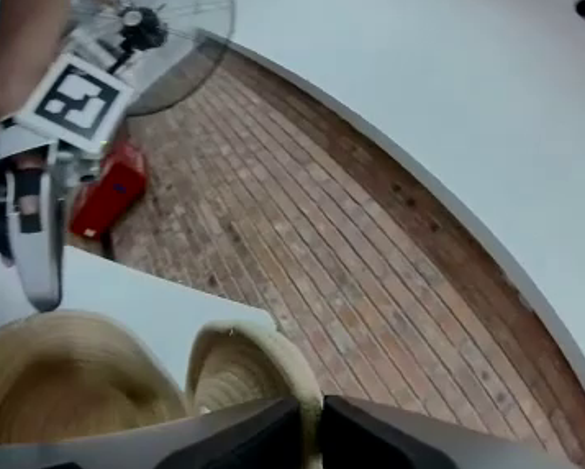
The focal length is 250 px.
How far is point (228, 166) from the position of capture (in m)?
1.222

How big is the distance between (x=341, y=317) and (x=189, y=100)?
1782 millimetres

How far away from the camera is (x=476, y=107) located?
74.2 centimetres

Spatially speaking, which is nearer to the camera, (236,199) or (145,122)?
(236,199)

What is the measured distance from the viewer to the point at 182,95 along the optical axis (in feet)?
5.751

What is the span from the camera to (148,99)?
6.643ft

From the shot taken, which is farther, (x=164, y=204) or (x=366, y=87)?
(x=164, y=204)

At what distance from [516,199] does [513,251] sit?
0.565 feet

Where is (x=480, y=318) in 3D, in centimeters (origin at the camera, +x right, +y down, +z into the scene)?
(57.6, 24.1, 60.5)

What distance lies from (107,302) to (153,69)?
269.7 centimetres

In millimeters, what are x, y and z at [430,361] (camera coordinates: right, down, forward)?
(413, 371, 611)

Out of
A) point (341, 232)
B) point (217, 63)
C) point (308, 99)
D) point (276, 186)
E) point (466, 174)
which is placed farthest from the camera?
point (217, 63)

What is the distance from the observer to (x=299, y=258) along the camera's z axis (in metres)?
0.896

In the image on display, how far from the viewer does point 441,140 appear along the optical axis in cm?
73.6

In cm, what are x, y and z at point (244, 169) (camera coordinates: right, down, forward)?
(-22.3, -30.6, 117.1)

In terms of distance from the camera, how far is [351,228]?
2.859 feet

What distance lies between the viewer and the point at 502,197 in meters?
0.598

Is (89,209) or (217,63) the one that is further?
(217,63)

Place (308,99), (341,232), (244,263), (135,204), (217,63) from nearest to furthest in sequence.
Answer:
1. (341,232)
2. (244,263)
3. (308,99)
4. (135,204)
5. (217,63)

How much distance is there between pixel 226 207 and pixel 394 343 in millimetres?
879

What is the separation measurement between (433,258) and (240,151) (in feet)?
3.281

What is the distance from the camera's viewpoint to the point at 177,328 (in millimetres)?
405

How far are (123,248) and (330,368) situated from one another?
1308 mm
